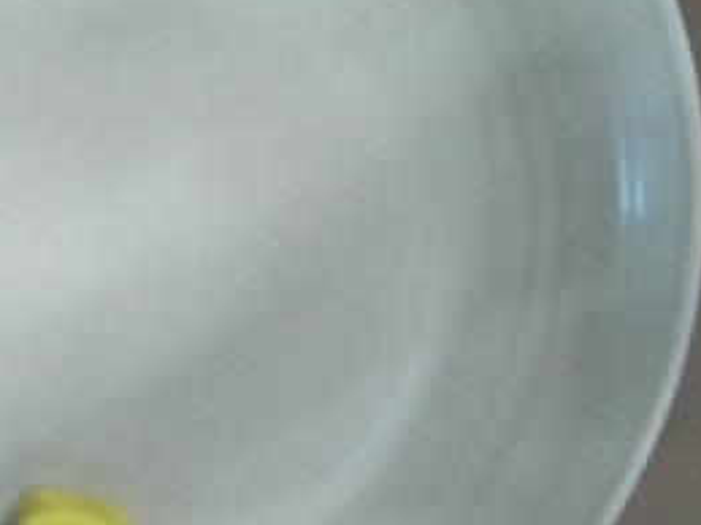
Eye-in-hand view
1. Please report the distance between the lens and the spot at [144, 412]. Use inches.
7
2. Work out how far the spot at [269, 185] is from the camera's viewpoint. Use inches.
7
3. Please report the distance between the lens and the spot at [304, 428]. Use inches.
8
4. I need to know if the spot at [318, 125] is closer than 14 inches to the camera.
yep
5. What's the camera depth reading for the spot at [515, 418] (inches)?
8
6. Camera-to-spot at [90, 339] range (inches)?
7
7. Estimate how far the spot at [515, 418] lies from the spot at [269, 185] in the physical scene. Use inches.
3
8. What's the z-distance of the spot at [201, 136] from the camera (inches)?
7
